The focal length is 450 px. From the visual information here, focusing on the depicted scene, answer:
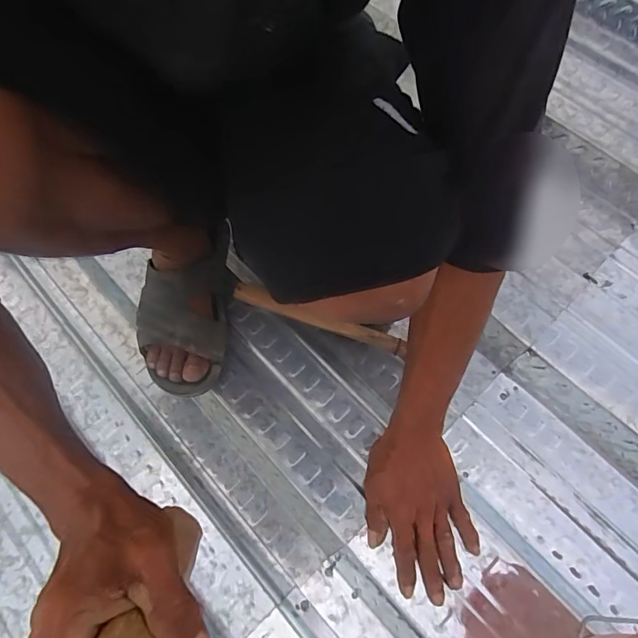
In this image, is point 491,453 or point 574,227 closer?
point 491,453

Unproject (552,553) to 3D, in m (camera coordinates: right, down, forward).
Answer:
(0.273, 0.274, 0.520)

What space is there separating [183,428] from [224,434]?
2.23 inches

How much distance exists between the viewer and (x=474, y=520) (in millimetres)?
488

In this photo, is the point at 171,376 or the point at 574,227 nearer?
the point at 171,376

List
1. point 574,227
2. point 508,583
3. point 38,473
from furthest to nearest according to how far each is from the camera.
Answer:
point 574,227, point 508,583, point 38,473

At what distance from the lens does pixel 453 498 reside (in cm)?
48.6

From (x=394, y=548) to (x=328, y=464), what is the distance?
11.3 centimetres

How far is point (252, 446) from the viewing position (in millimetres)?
584

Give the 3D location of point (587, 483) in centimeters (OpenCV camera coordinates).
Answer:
(33.0, 20.2, 54.8)

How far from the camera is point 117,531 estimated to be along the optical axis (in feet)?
0.803

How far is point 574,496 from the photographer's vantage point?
1.774ft

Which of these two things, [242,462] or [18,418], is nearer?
[18,418]

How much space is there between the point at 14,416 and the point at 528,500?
0.544 meters

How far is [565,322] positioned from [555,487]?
0.204 m

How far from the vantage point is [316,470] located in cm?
52.4

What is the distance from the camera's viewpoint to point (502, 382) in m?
0.597

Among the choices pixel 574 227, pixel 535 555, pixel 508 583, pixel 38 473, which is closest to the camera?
pixel 38 473

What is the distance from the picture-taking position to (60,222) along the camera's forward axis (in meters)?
0.263

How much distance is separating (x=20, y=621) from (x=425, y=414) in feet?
1.587

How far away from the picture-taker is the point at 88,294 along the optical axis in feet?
2.221

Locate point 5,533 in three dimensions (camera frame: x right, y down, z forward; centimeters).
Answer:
(-35.8, 24.6, 51.0)

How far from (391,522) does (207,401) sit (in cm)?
28.3
